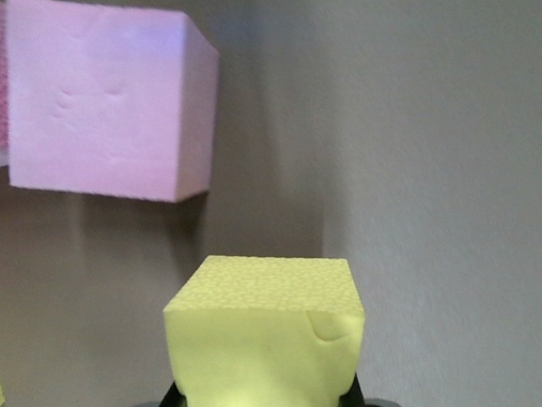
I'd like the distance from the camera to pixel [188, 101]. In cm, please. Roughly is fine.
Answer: 16
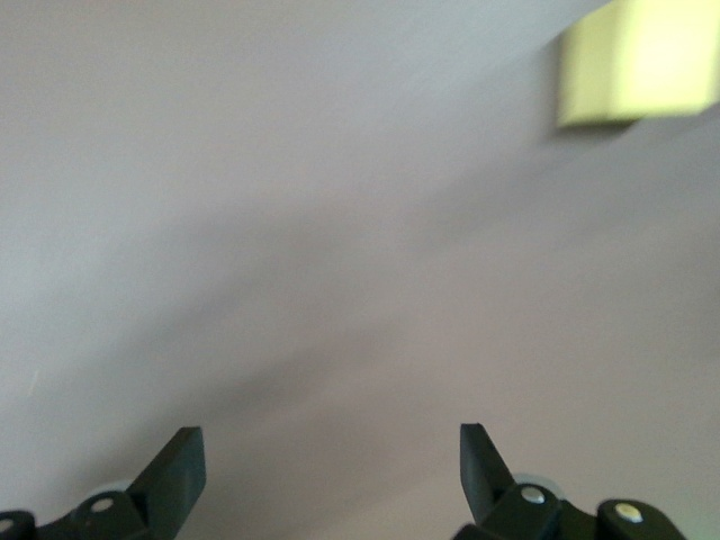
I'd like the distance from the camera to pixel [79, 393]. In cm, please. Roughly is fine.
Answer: 35
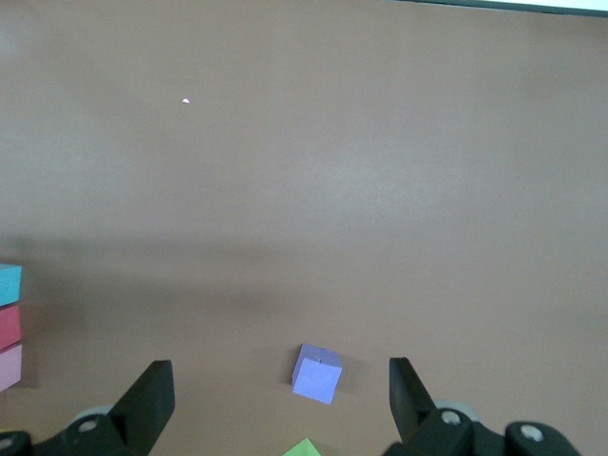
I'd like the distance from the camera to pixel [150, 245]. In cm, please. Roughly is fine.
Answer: 60
